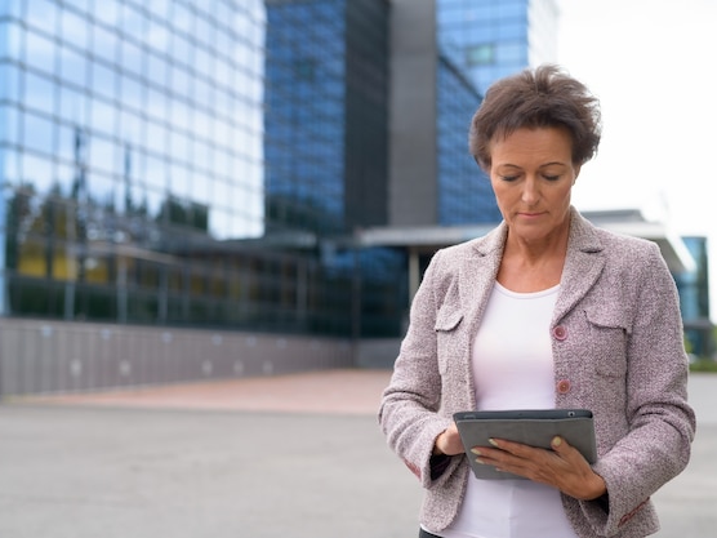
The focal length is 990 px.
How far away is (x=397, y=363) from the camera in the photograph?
2296 mm

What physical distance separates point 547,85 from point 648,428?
722 mm

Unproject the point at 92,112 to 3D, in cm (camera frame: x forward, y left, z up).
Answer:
(2906, 786, 461)

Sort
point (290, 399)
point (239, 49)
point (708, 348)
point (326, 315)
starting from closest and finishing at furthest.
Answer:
point (290, 399) < point (239, 49) < point (326, 315) < point (708, 348)

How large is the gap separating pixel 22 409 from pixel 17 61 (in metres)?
9.66

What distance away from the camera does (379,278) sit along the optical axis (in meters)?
49.1

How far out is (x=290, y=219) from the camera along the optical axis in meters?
42.2

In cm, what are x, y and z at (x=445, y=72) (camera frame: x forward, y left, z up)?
(5470, -481, 1084)

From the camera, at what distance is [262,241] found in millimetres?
39324

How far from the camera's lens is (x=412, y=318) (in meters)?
2.34

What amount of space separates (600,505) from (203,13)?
3588cm

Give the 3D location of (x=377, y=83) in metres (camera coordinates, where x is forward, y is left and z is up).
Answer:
(52.49, -0.99, 9.86)

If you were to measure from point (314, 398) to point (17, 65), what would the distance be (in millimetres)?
11648

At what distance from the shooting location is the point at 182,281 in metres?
33.2

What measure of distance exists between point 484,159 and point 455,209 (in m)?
54.0

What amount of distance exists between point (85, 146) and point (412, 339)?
1091 inches

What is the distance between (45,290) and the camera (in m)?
25.9

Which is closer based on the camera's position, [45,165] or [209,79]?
[45,165]

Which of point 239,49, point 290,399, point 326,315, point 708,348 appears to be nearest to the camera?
point 290,399

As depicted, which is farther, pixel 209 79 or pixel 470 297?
pixel 209 79

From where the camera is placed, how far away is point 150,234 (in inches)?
1234

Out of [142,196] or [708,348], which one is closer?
[142,196]

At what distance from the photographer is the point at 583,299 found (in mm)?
2032
